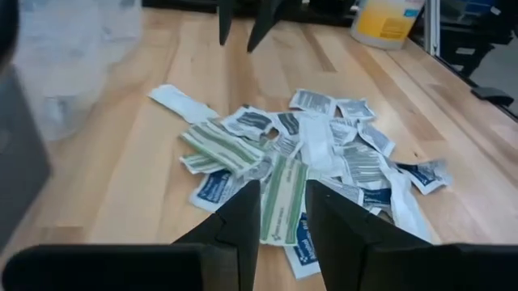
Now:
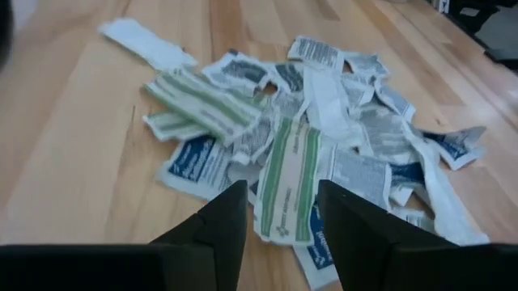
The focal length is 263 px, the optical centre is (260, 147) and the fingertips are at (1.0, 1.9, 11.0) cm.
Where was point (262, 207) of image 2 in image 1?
[262, 220]
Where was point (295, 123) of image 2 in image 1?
[289, 160]
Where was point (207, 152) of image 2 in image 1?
[224, 182]
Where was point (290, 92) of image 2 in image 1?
[289, 135]
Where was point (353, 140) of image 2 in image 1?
[336, 171]
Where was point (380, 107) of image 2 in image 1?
[360, 144]
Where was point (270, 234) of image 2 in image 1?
[267, 238]
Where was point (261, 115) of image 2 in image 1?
[263, 154]
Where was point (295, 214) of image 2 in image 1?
[286, 225]
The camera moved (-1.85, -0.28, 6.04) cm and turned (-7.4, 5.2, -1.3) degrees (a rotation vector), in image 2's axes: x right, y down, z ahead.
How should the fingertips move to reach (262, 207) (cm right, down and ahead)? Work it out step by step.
Match in image 1: (262, 220)
Lens distortion: small
Corrected for the turn = (262, 220) rotated by (7.4, -5.2, 1.3) degrees = (237, 184)
Disparity in x = 237 - 262 = -25 px
Pixels from centre = 237 - 260 = -23 px
Depth = (focal length × move right - pixels from centre × move ahead) / disparity = (263 × (-1.85) - (-23) × 6.04) / (-25) = (-486.55 - (-138.92)) / (-25) = -347.63 / (-25) = 13.9 cm
Right of the camera = (x - centre x) × depth / focal length = (262 - 260) × 13.9 / 263 = 0.1 cm
Down from the camera = (y - centre y) × depth / focal length = (207 - 147) × 13.9 / 263 = 3.2 cm
Offset = (right, down, depth) - fingertips = (0.1, 3.2, 13.9) - (1.0, 1.9, 11.0) = (-0.9, 1.3, 2.9) cm
Between the fingers? no
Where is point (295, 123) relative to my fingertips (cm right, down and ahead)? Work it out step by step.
Match in image 1: (289, 160)
Lens distortion: small
Corrected for the turn = (289, 160) rotated by (7.4, -5.2, 1.3) degrees = (265, 126)
Disparity in x = 265 - 295 = -30 px
Pixels from centre = 265 - 260 = 5 px
Depth = (focal length × move right - pixels from centre × move ahead) / disparity = (263 × (-1.85) - 5 × 6.04) / (-30) = (-486.55 - 30.2) / (-30) = -516.75 / (-30) = 17.2 cm
Right of the camera = (x - centre x) × depth / focal length = (295 - 260) × 17.2 / 263 = 2.3 cm
Down from the camera = (y - centre y) × depth / focal length = (123 - 147) × 17.2 / 263 = -1.6 cm
Offset = (right, down, depth) - fingertips = (2.3, -1.6, 17.2) - (1.0, 1.9, 11.0) = (1.3, -3.5, 6.2) cm
Between the fingers? no
